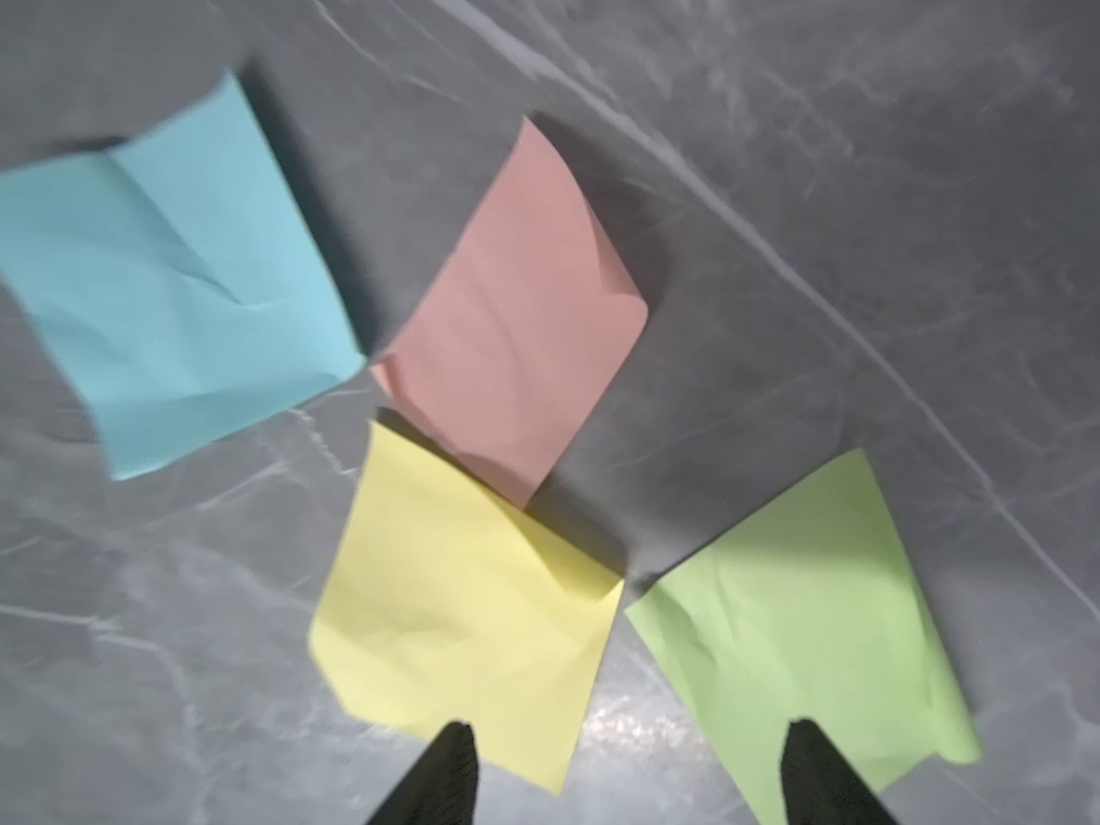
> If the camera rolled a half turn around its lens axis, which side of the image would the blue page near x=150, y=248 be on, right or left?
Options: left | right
right
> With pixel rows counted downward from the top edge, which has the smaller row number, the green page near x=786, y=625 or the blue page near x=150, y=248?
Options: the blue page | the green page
the blue page
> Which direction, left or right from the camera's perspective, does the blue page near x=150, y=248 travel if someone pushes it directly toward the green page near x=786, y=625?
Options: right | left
right
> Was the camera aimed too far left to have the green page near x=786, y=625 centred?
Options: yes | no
yes
